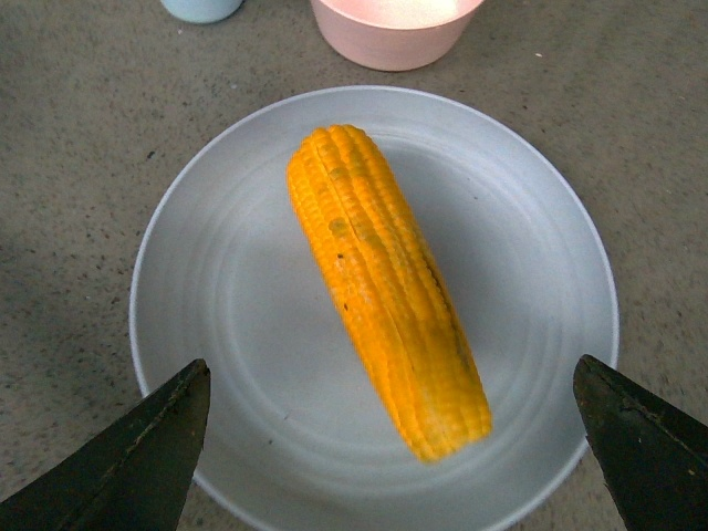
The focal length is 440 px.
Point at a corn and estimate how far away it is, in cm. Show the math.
Position in the image: (381, 283)
Opposite edges: (314, 131), (461, 447)
Size in pixels = sqrt((461 - 314)**2 + (447 - 131)**2) = 349 px
Actual size ~ 14.8 cm
Depth = focal length * actual size / size in pixels = 440 * 14.8 / 349 = 18.7 cm
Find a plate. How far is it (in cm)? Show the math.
Position in the image: (232, 311)
Opposite edges: (129, 308), (617, 308)
Size in pixels = 617 - 129 = 488 px
Actual size ~ 21.9 cm
Depth = focal length * actual size / size in pixels = 440 * 21.9 / 488 = 19.7 cm
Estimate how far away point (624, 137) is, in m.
0.28
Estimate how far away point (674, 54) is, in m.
0.30
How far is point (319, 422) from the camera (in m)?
0.20
